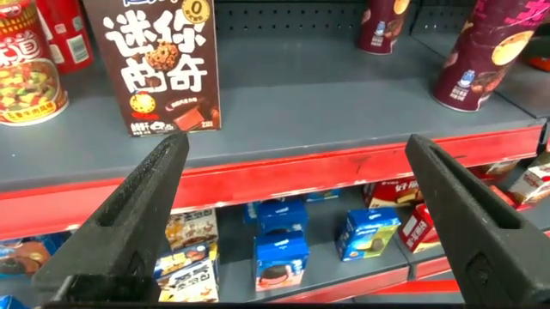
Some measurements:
the spot at pixel column 345, row 104 depth estimate: 36.0 centimeters.
shallower of the spot at pixel column 296, row 115 and the spot at pixel column 298, row 260: The spot at pixel column 296, row 115.
depth separation the spot at pixel column 40, row 53 to the spot at pixel column 282, row 285: 31.4 centimeters.
distance from the spot at pixel column 223, row 262 to the spot at pixel column 345, row 104: 41.7 centimeters.
the spot at pixel column 376, row 69 camera distance: 43.9 centimeters.
the spot at pixel column 40, row 53 → the spot at pixel column 282, row 285 length: 51.9 centimeters.
Distance (the spot at pixel column 298, row 260, the spot at pixel column 376, row 69): 34.6 centimeters.
sensor-to-spot at pixel column 223, row 262 distance: 59.7 centimeters.
